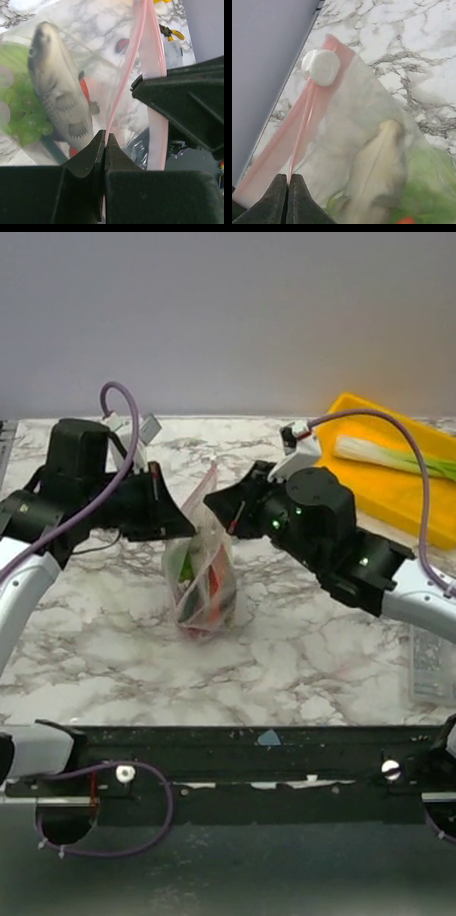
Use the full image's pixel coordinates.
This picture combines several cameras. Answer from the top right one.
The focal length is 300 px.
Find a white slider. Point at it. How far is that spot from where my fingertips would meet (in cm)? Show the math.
Where the fingertips would meet: at (290, 182), depth ~ 14.9 cm
White slider: at (324, 66), depth ~ 13.3 cm
Ahead = object depth - fingertip depth = 13.3 - 14.9 = -1.6 cm
Right of the fingertips ~ 1.6 cm
Down from the fingertips ~ -5.3 cm
Distance = sqrt(ahead**2 + right**2 + down**2) = sqrt((-1.6)**2 + 1.6**2 + (-5.3)**2) = 5.8 cm
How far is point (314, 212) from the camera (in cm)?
9.4
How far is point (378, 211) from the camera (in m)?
0.194
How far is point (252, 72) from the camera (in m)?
0.709
